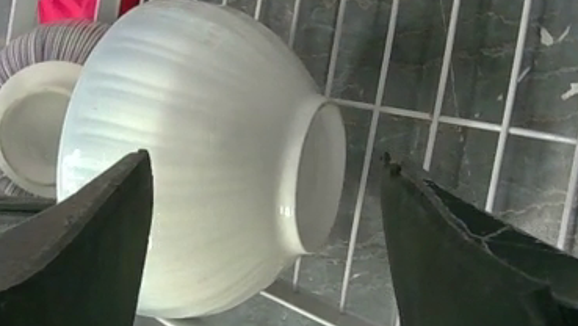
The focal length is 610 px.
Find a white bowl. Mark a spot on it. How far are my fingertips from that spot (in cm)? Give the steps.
Where the fingertips would meet: pixel (264, 173), depth: about 14.9 cm
White bowl: pixel (187, 82), depth: about 18.3 cm
Ahead = object depth - fingertip depth = 18.3 - 14.9 = 3.4 cm
Right of the fingertips: about -2.4 cm
Down from the fingertips: about -2.3 cm
Distance = sqrt(ahead^2 + right^2 + down^2) = sqrt(3.4^2 + (-2.4)^2 + (-2.3)^2) = 4.8 cm
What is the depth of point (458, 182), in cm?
26.8
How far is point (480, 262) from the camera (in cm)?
8.2
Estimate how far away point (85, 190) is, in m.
0.12
